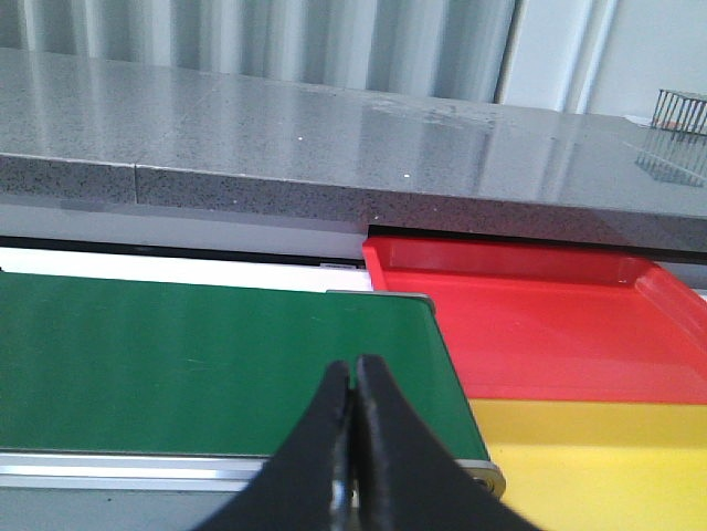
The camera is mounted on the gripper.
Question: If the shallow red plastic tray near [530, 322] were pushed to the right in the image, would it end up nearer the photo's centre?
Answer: no

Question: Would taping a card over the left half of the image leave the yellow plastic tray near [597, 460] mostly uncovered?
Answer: yes

